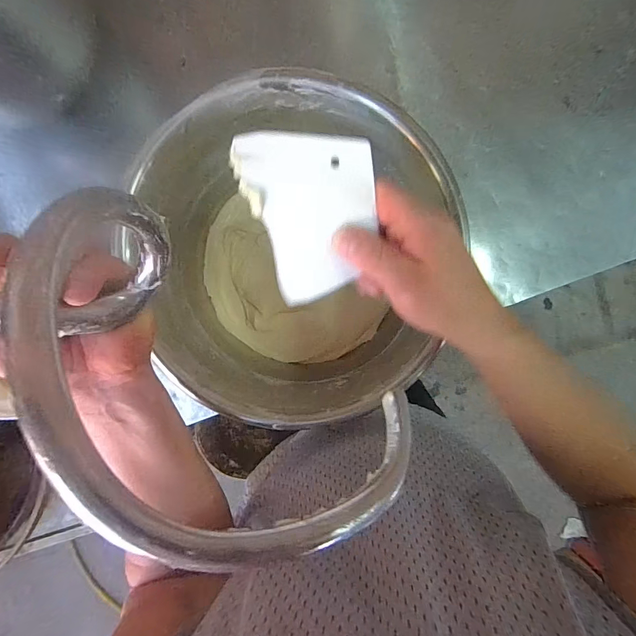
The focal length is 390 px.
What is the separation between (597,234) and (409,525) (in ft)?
2.266

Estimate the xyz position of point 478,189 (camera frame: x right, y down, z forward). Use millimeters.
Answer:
(294, -234, 694)

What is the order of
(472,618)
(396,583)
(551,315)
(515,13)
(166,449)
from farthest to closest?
(551,315)
(515,13)
(166,449)
(396,583)
(472,618)

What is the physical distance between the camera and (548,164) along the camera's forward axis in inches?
26.52

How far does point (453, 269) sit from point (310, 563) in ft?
0.756

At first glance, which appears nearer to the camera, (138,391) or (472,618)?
(472,618)

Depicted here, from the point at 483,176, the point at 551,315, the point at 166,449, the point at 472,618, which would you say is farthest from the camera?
the point at 551,315

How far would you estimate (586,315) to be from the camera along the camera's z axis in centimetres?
170.5

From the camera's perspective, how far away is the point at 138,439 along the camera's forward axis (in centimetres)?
30.6

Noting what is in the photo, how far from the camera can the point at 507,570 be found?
24.3 cm

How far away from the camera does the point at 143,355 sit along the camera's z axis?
29.3 cm

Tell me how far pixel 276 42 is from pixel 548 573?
3.844 feet

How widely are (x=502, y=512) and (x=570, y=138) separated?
0.680 meters

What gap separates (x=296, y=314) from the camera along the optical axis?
60.5cm

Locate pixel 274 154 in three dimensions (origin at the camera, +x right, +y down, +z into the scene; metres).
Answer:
(-0.024, -0.095, 0.230)

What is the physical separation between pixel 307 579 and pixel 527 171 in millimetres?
719

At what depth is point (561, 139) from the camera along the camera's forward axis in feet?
2.202

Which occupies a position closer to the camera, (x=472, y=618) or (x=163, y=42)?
(x=472, y=618)

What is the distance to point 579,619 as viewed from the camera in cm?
20.9

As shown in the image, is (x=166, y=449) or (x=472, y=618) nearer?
(x=472, y=618)

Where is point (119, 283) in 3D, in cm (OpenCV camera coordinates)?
(-12.9, -2.2, 26.8)

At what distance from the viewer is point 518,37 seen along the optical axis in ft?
2.777

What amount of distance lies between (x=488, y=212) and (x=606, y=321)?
55.95 inches
